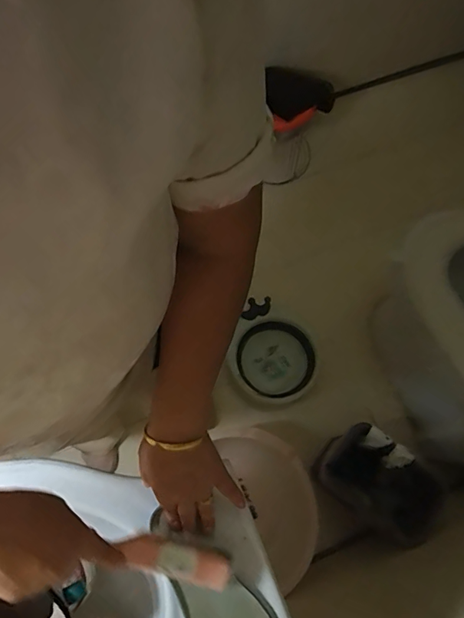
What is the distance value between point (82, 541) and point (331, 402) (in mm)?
946

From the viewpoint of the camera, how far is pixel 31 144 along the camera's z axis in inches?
5.80

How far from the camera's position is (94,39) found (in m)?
0.142

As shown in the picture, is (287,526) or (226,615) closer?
(226,615)

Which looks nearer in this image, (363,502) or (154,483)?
(154,483)

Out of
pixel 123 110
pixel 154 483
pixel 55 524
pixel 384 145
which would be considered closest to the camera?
pixel 123 110

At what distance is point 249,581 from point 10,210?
459 millimetres

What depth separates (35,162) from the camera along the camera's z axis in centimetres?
15.1

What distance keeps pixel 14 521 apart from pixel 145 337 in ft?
0.631

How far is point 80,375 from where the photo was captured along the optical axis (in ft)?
0.797

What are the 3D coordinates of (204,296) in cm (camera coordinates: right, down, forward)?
(-2.2, -1.0, 34.1)

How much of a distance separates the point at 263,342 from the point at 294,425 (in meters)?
0.255

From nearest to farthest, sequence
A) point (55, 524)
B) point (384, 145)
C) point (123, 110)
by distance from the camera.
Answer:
point (123, 110), point (55, 524), point (384, 145)

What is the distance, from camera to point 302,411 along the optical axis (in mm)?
1186

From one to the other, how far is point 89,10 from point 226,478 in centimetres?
41.2

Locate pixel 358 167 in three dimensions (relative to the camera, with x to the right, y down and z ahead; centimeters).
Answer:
(44.5, -49.7, 147.5)

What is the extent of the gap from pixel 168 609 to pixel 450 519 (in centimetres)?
72.0

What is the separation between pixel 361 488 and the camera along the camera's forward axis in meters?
1.047

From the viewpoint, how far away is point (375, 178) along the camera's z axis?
1472mm

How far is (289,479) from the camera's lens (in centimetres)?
98.3

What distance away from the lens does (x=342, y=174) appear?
4.880 ft

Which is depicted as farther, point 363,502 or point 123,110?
point 363,502

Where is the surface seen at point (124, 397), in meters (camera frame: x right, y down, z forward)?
(-0.120, 0.099, 0.459)
